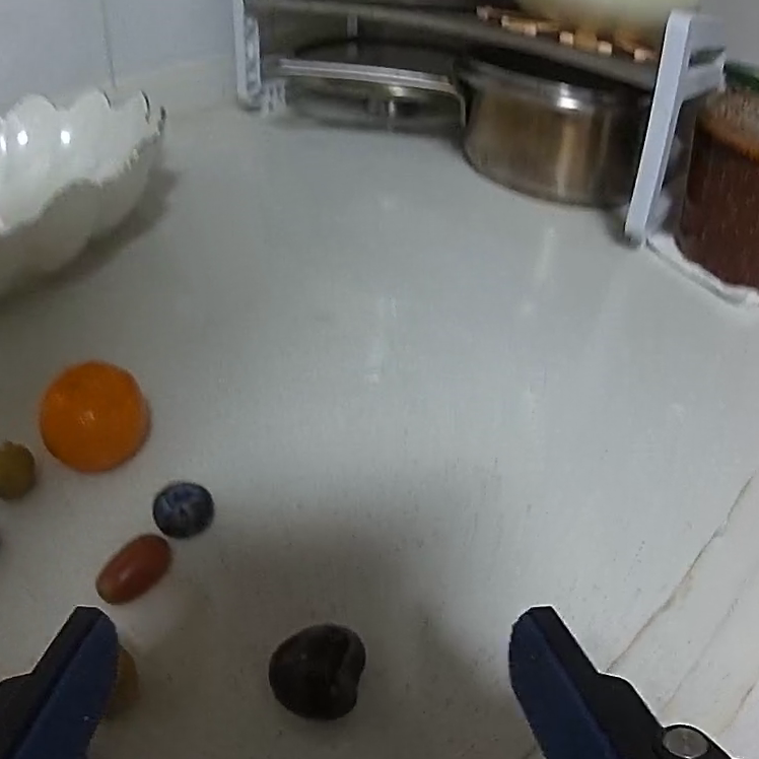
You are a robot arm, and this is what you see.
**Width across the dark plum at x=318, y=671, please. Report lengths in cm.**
Roughly 2.7cm.

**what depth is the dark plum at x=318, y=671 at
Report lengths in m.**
It's roughly 0.169m from the lens.

